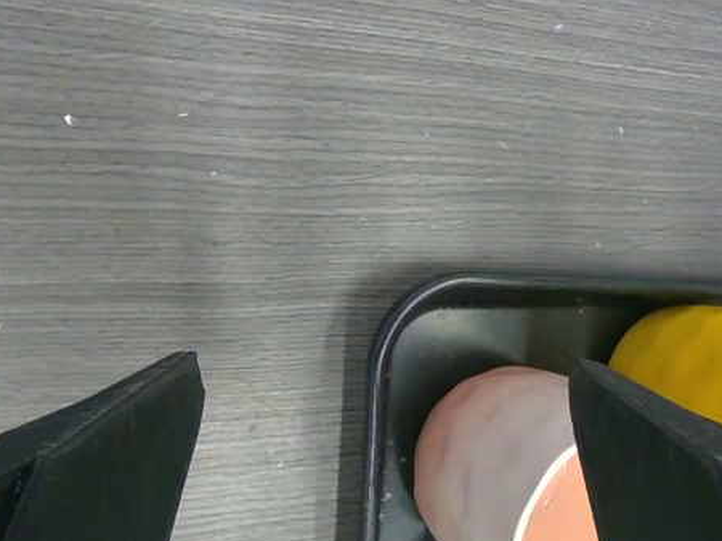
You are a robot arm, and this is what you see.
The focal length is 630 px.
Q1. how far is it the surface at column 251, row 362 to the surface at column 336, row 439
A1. 4.7 cm

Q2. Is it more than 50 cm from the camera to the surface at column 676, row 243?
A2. no

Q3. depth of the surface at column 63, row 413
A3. 10.5 cm

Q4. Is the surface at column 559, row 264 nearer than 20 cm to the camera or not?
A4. no

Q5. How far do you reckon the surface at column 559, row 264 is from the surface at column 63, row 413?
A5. 22.1 cm

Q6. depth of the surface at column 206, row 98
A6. 22.6 cm

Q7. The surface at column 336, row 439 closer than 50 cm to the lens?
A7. yes

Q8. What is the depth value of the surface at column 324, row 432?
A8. 24.8 cm

